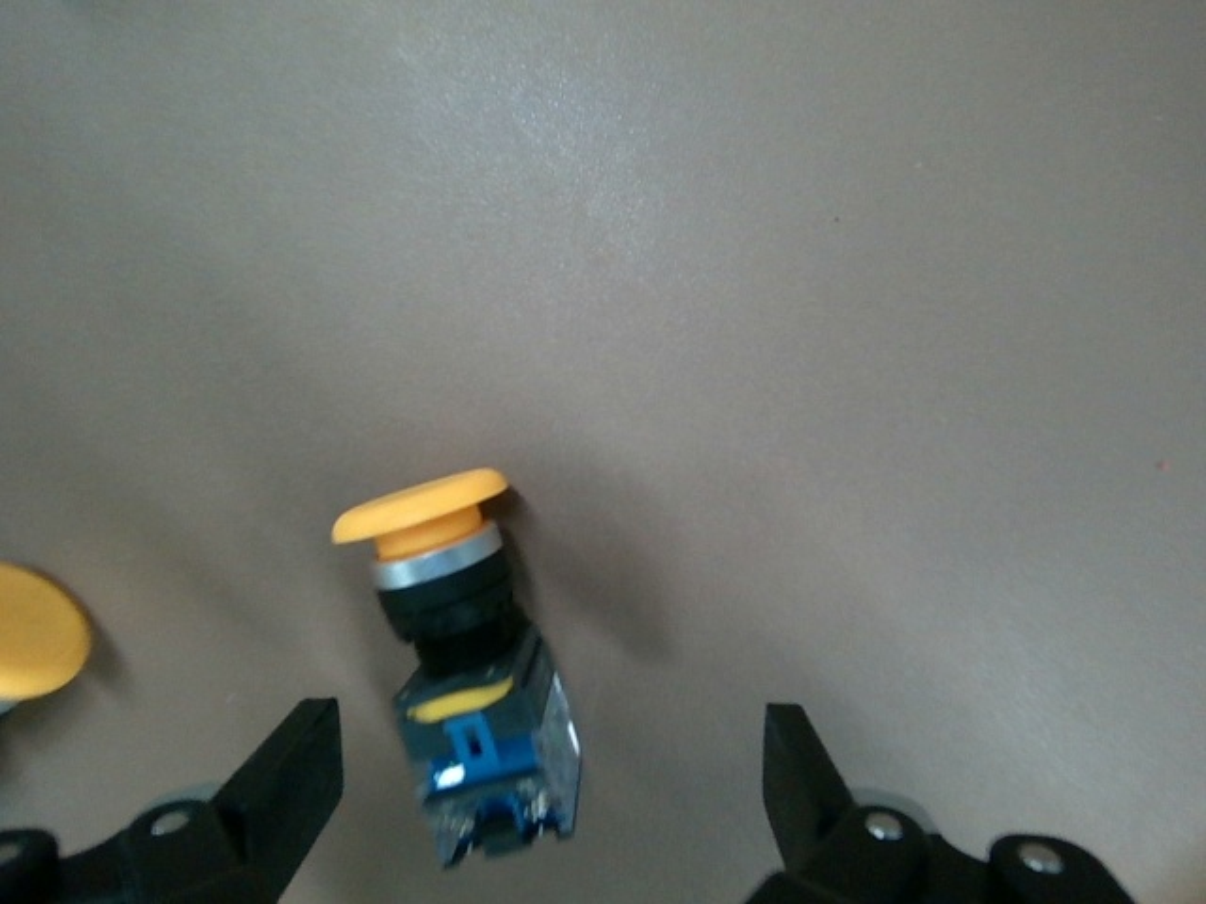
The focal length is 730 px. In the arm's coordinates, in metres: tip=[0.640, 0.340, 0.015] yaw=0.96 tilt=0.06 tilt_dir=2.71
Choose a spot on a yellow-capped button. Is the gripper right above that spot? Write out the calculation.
Yellow-capped button: pixel (462, 660)
Spot straight below the gripper: (559, 720)
Offset right in the picture ≈ -0.020 m
Offset up in the picture ≈ 0.018 m
Picture right, in the arm's axes = (cos(yaw), sin(yaw)) = (cos(0.96), sin(0.96)) = (0.574, 0.819)
Picture up, in the arm's axes = (-sin(yaw), cos(yaw)) = (-0.819, 0.574)
Move = offset right × picture right + offset up × picture up = -0.020 × (0.574, 0.819) + 0.018 × (-0.819, 0.574) = (-0.026, -0.006) m
Target = tip + move = (0.640, 0.340) + (-0.026, -0.006) = (0.614, 0.334) m
Length of the move = √((-0.026)² + (-0.006)²) = 0.027 m
Lined up (within 0.02 m)? 0.027 ≥ 0.02, so no
